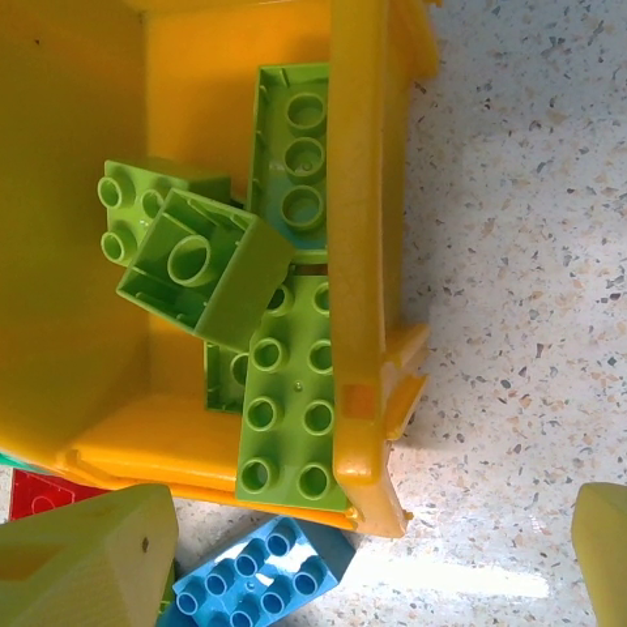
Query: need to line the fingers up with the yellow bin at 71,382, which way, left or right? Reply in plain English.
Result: The yellow bin at 71,382? left.
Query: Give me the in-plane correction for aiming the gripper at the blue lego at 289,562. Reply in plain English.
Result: Just 2.8 centimetres left and 8.5 centimetres down.
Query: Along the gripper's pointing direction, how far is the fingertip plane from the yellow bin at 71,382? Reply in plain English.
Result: 6.9 centimetres.
